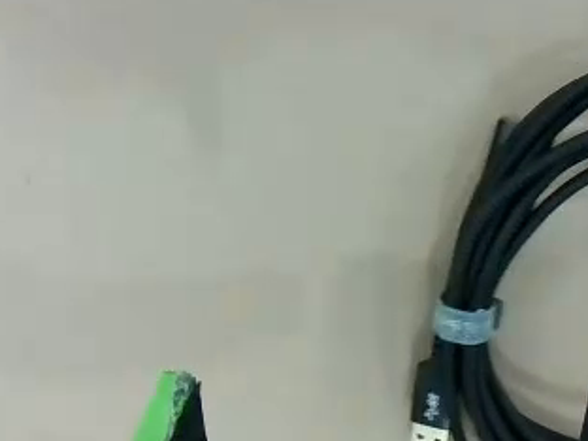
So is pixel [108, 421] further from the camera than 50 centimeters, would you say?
No.

